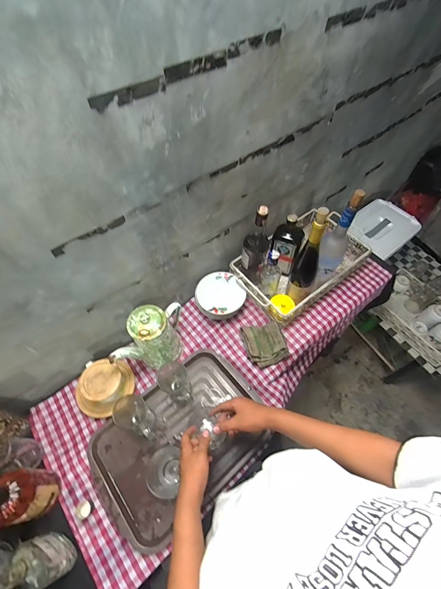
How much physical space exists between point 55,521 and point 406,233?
1.695 metres

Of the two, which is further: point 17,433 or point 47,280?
point 17,433

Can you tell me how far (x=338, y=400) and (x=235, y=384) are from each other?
38.26 inches

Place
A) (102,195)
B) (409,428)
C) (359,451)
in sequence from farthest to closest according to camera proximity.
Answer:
1. (409,428)
2. (102,195)
3. (359,451)

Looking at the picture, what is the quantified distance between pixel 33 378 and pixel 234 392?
53.4 cm

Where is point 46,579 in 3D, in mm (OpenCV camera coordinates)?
(-321, 524, 504)

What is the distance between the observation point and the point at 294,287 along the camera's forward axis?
0.835 metres

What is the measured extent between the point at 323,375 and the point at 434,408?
0.602 m

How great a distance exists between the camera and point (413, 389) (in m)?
1.529

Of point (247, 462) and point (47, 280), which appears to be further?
point (247, 462)

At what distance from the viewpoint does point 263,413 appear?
22.29 inches

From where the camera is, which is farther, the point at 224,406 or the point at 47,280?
the point at 224,406

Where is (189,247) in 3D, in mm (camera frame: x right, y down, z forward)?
(-86, -129, 749)

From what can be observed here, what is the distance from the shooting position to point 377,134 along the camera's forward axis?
38.76 inches

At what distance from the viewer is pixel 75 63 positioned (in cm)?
34.6

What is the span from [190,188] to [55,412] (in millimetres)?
704

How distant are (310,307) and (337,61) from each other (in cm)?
62.7

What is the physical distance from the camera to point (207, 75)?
46.1 cm

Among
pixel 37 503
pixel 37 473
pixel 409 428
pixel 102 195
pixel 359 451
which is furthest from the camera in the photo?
pixel 409 428

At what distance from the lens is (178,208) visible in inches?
24.59

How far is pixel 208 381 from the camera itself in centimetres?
79.7

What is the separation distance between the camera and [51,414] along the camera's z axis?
0.756 meters

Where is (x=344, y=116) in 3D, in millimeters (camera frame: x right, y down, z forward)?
(355, -508, 781)
